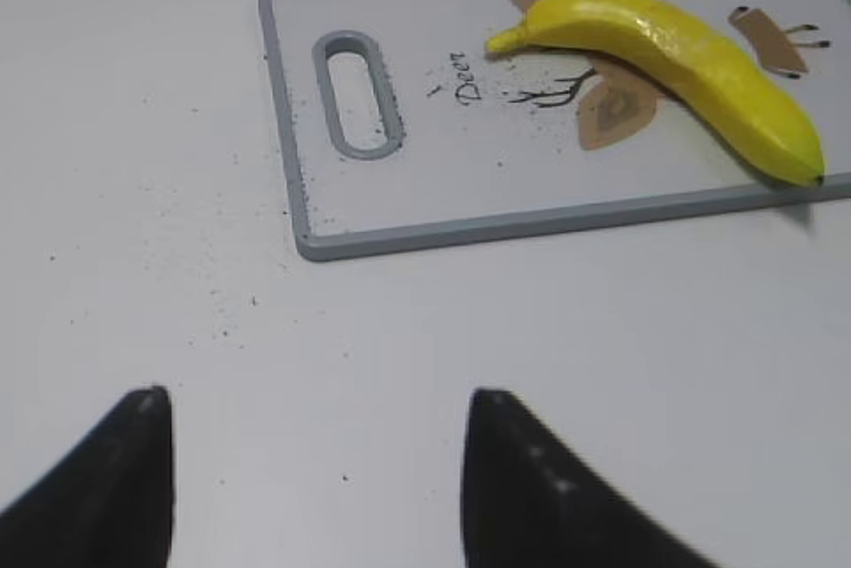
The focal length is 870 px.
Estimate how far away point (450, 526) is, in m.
0.343
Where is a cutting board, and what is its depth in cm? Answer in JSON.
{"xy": [452, 147], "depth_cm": 47.0}
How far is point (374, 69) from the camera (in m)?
0.514
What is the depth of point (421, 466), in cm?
35.9
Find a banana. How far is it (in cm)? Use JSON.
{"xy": [641, 29], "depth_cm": 48.1}
